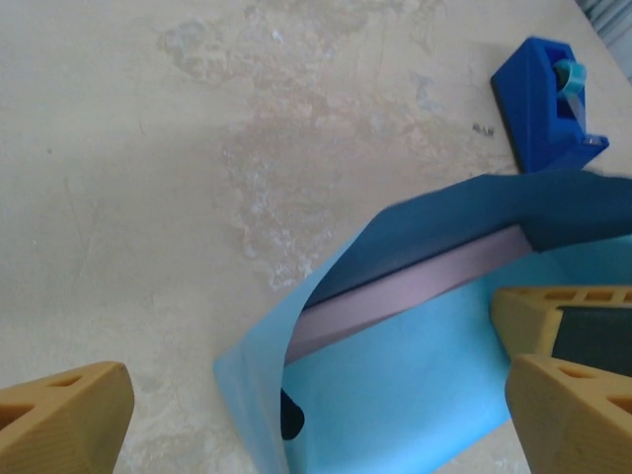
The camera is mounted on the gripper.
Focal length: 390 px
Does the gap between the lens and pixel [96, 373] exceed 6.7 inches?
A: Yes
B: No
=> B
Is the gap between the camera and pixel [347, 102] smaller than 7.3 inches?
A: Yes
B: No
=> B
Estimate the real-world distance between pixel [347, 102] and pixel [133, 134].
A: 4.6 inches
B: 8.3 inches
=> B
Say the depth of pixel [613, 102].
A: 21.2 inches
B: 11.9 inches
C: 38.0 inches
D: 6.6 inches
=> A
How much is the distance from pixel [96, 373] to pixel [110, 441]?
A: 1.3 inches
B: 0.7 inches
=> B
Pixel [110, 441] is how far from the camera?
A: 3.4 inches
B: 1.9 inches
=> A
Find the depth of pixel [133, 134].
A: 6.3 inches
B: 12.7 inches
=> B
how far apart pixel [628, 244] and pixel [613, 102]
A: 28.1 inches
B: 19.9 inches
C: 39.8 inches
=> B
